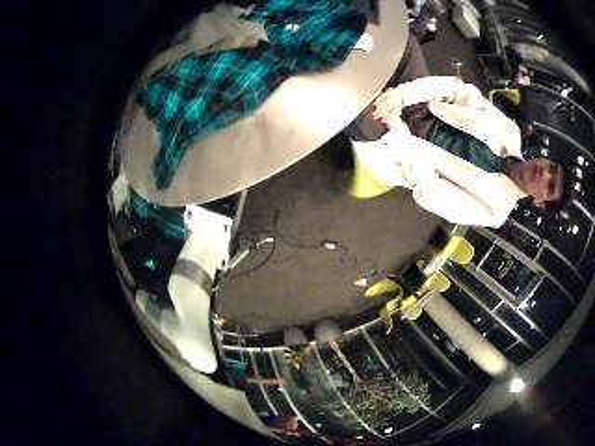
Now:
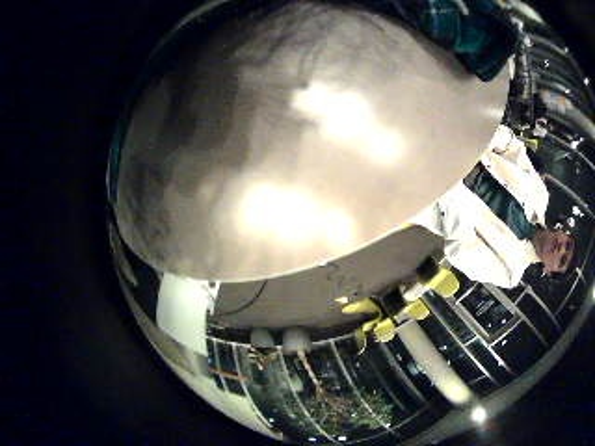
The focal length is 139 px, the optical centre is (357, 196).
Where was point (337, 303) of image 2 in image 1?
[358, 287]
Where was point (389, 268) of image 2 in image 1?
[399, 243]
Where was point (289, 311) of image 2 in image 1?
[314, 303]
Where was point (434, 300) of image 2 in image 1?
[454, 270]
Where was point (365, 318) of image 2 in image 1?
[388, 298]
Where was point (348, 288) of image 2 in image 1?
[363, 269]
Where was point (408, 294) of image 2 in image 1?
[428, 268]
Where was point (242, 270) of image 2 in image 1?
[238, 187]
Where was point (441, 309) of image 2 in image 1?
[463, 278]
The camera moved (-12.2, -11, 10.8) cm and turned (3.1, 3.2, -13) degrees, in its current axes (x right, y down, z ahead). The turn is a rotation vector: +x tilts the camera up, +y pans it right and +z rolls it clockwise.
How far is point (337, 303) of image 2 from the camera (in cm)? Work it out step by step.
Same point in image 1: (358, 287)
Lens distortion: too large to triangulate
Estimated depth ≈ 171.1 cm
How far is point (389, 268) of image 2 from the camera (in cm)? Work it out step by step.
Same point in image 1: (399, 243)
Lens distortion: too large to triangulate
Estimated depth ≈ 174.8 cm
